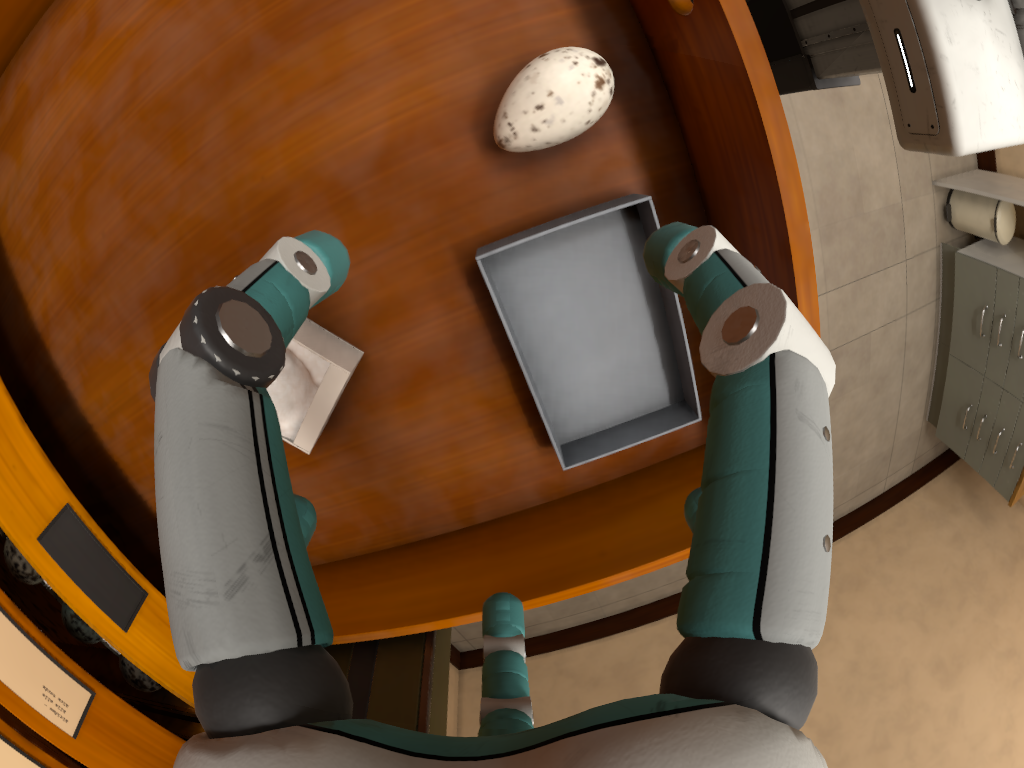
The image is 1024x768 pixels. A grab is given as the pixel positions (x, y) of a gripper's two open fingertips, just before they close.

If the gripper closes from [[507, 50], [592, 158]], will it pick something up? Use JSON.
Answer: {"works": true}

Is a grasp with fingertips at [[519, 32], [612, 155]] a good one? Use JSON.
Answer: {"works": true}

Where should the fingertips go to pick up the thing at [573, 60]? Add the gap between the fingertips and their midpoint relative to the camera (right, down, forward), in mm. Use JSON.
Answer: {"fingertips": [[505, 62], [589, 151]], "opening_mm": 67, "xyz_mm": [19, -147, 200]}

